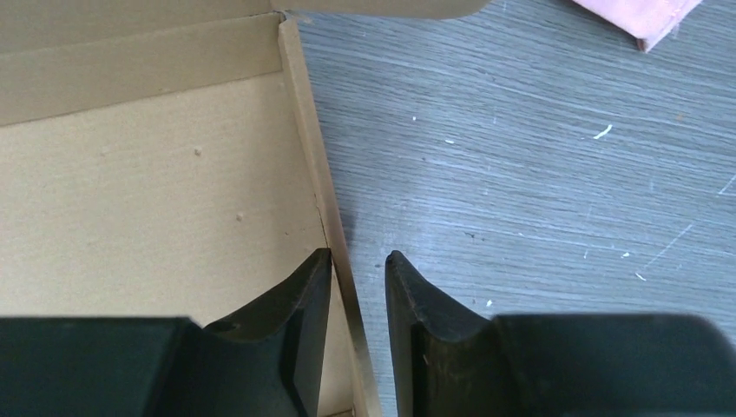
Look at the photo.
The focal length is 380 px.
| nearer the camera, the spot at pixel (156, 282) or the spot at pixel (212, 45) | spot at pixel (212, 45) |
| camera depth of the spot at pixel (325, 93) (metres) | 0.179 |
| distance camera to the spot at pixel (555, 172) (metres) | 0.202 |
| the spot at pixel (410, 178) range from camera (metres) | 0.191 |
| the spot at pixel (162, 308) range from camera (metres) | 0.180 |
